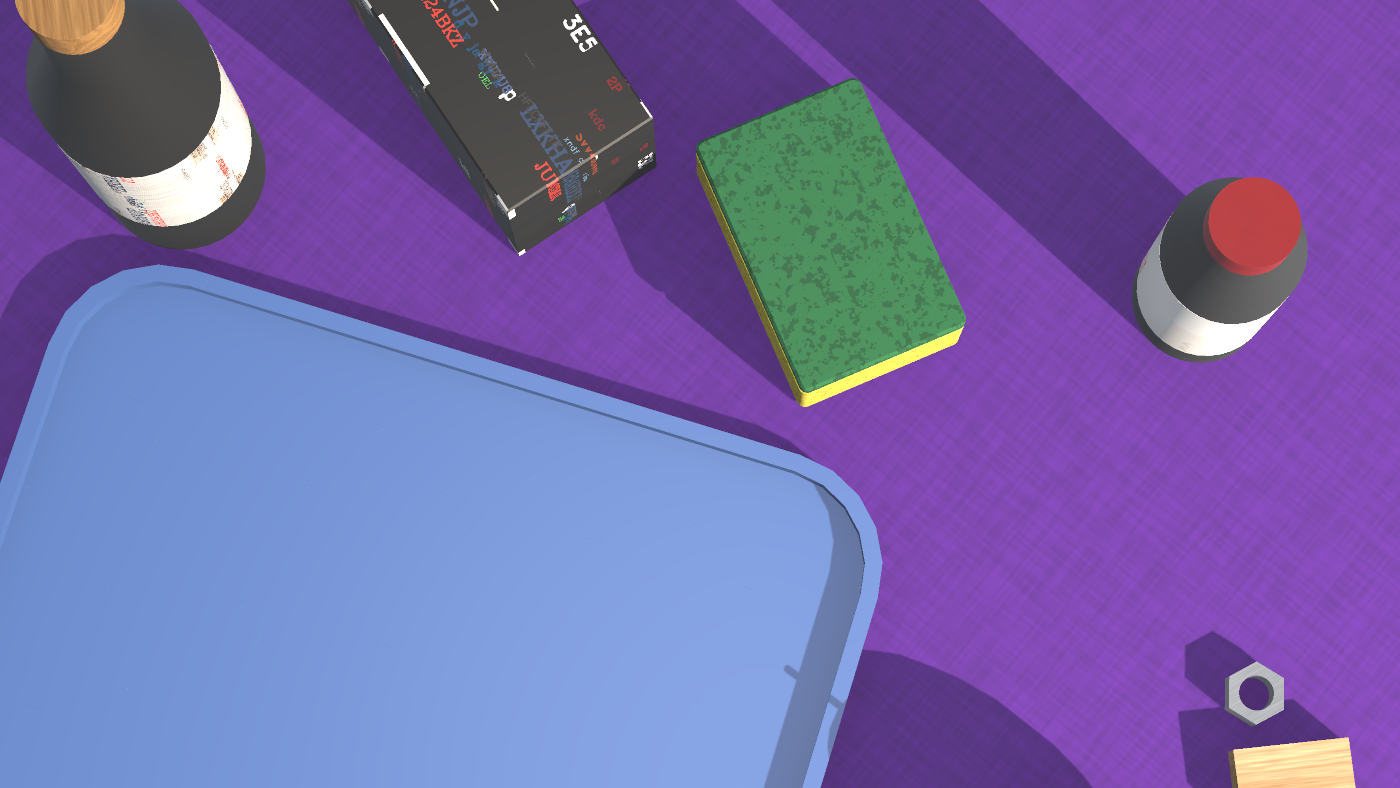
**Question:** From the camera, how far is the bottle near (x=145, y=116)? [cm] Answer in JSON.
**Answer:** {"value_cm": 107.0}

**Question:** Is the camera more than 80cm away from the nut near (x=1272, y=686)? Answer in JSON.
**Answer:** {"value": true}

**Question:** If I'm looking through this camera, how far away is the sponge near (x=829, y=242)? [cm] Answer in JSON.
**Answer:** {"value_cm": 118.4}

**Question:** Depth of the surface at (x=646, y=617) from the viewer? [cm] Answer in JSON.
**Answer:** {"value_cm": 119.8}

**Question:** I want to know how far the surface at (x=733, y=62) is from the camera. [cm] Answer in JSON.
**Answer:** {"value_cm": 123.4}

